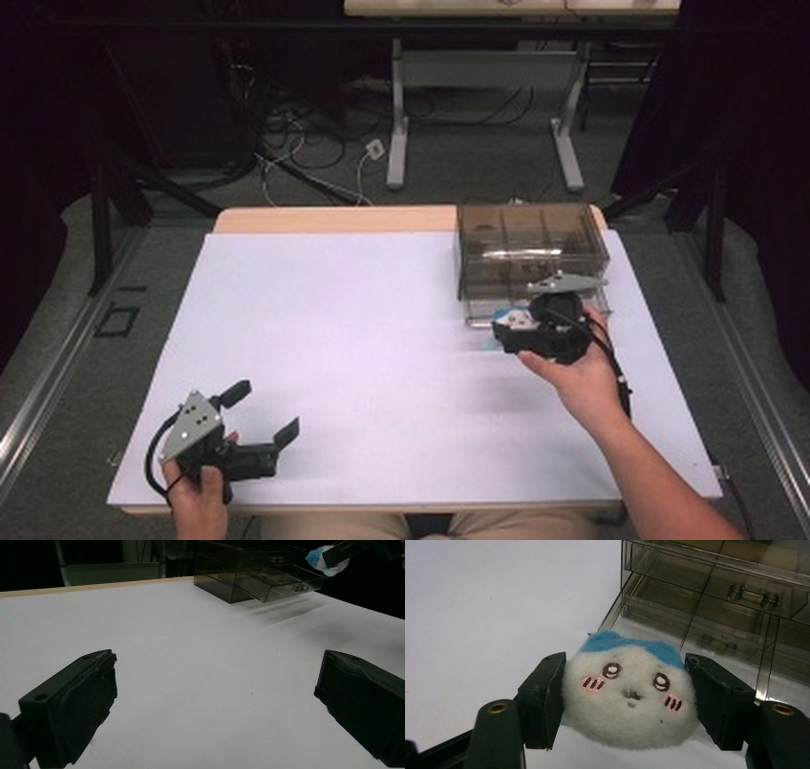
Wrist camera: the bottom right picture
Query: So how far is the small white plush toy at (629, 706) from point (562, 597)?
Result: Approximately 0.253 m.
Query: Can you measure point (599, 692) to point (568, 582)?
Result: Just about 0.272 m.
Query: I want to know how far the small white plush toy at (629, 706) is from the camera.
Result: 0.070 m from the camera.
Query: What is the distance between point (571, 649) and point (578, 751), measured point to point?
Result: Around 0.111 m, point to point.
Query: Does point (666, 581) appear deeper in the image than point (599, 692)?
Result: yes
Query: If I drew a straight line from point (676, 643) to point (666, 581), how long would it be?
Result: I'd say 0.078 m.
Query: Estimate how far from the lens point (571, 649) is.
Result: Looks like 0.246 m.
